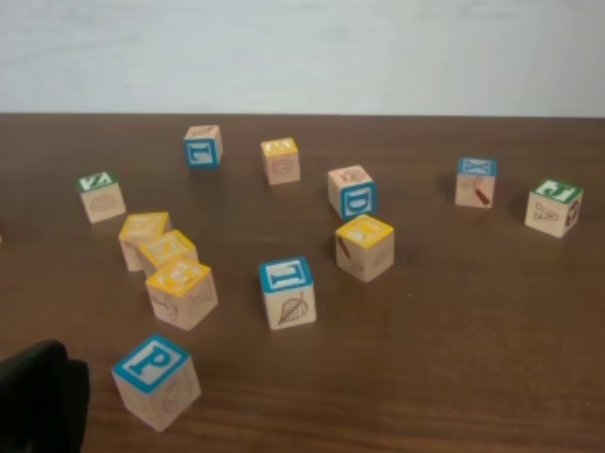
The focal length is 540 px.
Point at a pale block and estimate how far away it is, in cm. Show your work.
Pixel: (154, 376)
Endpoints: (128, 408), (186, 351)
Apparent span = √((186 - 128)² + (408 - 351)²) = 81 px
True span ≈ 4.1 cm
Depth = focal length · true span / apparent span = 540 · 4.1 / 81 = 27.3 cm
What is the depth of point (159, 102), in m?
0.658
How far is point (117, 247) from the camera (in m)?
0.421
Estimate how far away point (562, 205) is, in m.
0.390
